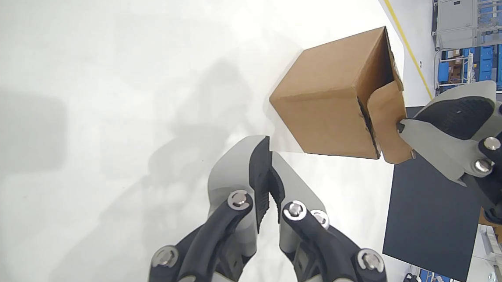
What does the box at (338, 99) measure across?
=> about 99mm
How far into the scene is the box at (338, 99), counting from the camera?
=> about 148mm
